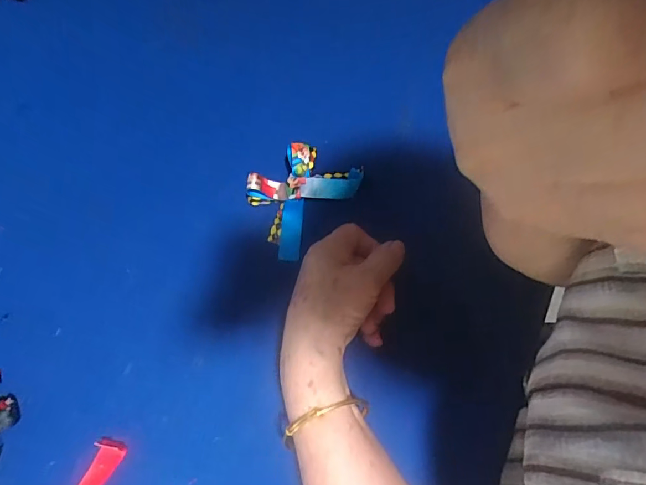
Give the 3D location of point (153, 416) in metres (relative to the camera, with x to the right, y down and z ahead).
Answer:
(-0.138, 0.141, 0.346)

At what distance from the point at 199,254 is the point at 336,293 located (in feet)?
0.568

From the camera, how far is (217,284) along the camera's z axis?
403 millimetres

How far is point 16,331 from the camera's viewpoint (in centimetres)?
37.3

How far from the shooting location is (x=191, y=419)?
0.345 metres

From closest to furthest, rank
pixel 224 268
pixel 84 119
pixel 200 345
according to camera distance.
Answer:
pixel 200 345 → pixel 224 268 → pixel 84 119

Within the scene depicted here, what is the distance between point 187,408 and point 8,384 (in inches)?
6.01

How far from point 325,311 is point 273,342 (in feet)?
0.283

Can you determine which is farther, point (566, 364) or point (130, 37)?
point (130, 37)

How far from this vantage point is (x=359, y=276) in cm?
33.0

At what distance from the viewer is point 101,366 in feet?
1.190

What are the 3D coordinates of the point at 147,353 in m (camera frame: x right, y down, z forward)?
(-0.152, 0.096, 0.368)

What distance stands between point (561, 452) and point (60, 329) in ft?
1.258

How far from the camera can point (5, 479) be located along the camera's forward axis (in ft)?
1.044

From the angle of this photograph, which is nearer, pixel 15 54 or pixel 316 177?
pixel 316 177

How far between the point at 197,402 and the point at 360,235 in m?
0.194

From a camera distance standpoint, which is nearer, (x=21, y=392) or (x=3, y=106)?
(x=21, y=392)

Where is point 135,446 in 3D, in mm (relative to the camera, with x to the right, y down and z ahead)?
(-148, 161, 336)

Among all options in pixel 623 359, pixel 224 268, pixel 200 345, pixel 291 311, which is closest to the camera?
pixel 623 359

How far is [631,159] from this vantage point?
0.100 metres

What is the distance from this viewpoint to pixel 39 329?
37.5 centimetres

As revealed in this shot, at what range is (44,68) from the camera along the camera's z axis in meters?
0.502

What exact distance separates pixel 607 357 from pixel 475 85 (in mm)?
181
